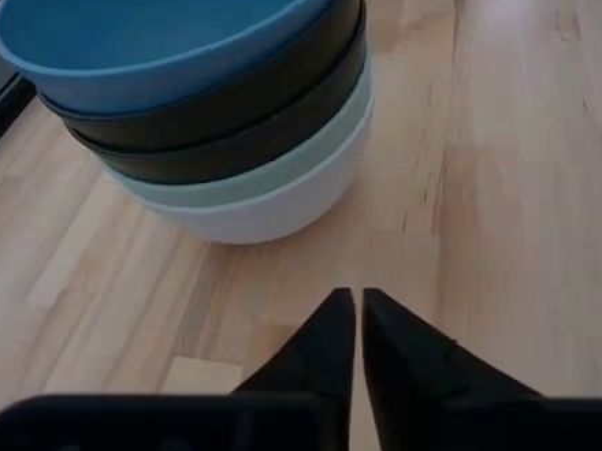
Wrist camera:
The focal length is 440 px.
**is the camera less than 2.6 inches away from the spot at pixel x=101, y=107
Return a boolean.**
False

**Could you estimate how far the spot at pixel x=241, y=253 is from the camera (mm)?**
Approx. 275 millimetres.

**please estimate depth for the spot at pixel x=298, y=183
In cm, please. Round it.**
Approx. 20 centimetres.

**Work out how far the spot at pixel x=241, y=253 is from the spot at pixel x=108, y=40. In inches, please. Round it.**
Approx. 5 inches.

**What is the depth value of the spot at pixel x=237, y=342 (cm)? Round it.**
Approx. 24 centimetres.

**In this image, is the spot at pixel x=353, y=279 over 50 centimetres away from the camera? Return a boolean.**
False

